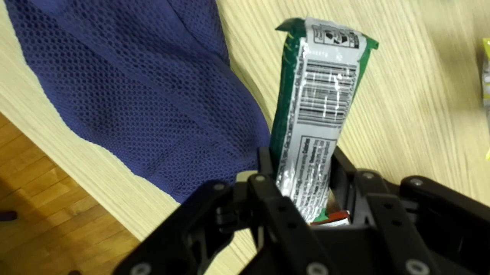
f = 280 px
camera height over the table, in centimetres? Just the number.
28.1

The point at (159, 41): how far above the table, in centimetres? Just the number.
2.8

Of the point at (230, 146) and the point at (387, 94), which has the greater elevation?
point at (230, 146)

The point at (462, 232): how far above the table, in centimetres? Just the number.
20.5

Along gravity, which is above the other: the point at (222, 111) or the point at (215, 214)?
point at (215, 214)

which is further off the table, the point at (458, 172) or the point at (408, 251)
point at (408, 251)

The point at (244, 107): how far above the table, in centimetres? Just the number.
2.9

